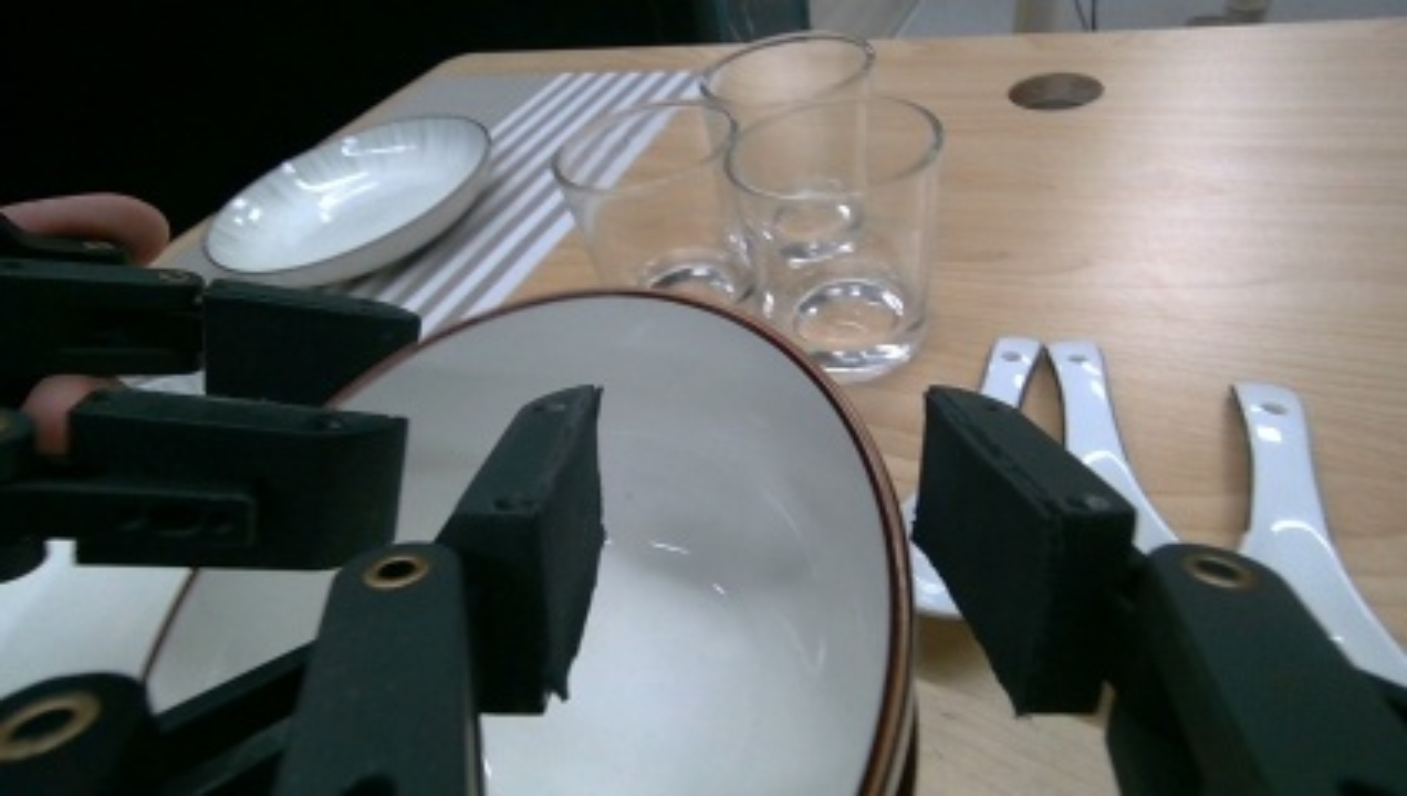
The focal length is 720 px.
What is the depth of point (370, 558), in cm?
6.4
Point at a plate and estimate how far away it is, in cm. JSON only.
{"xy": [353, 203], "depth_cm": 49.3}
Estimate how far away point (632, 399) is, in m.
0.127
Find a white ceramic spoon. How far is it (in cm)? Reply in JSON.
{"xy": [1013, 356], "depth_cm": 26.0}
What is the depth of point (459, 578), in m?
0.062
